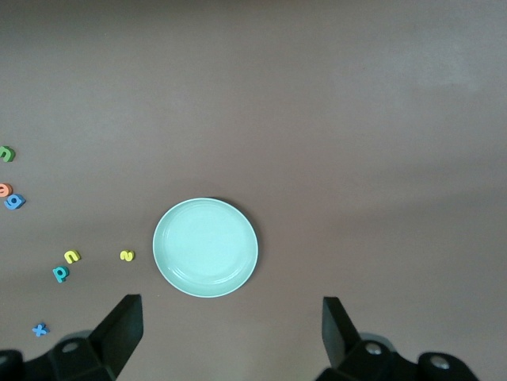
Q1. Check whether the width of the round mint-green plate is under 4 inches. True or false?
A1. false

